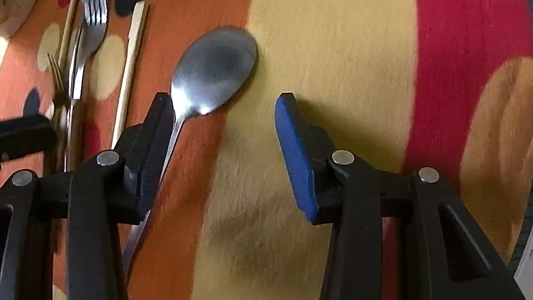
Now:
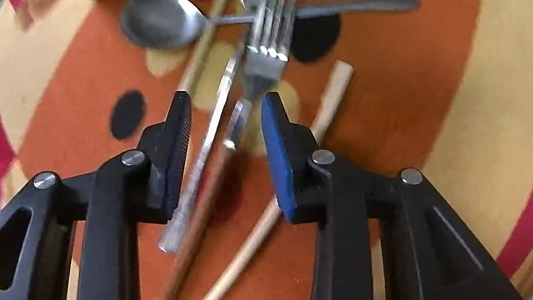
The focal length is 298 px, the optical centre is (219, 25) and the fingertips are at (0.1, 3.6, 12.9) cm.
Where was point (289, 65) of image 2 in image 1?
[112, 22]
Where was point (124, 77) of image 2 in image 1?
[27, 83]
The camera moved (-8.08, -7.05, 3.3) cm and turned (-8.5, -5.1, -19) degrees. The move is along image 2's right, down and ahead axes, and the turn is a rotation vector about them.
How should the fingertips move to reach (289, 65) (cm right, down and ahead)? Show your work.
Same point in image 1: (112, 22)
Lens distortion: small
Without the rotation = (112, 22) rotated by (8.5, 5.1, 19) degrees = (153, -52)
Shift in x = 153 − 289 = -136 px
Pixels from centre = 153 − 219 = -66 px
Depth = (focal length × move right − pixels from centre × move ahead) ÷ shift = (298 × (-8.08) − (-66) × 3.3) ÷ (-136) = (-2407.84 − (-217.8)) ÷ (-136) = -2190.04 ÷ (-136) = 16.1 cm
Right of the camera = (x − centre x) × depth ÷ focal length = (289 − 219) × 16.1 ÷ 298 = 3.8 cm
Down from the camera = (y − centre y) × depth ÷ focal length = (65 − 25) × 16.1 ÷ 298 = 2.2 cm
Offset = (right, down, depth) − fingertips = (3.8, 2.2, 16.1) − (0.1, 3.6, 12.9) = (3.7, -1.4, 3.2) cm
Would the fingertips close on that exact spot? no
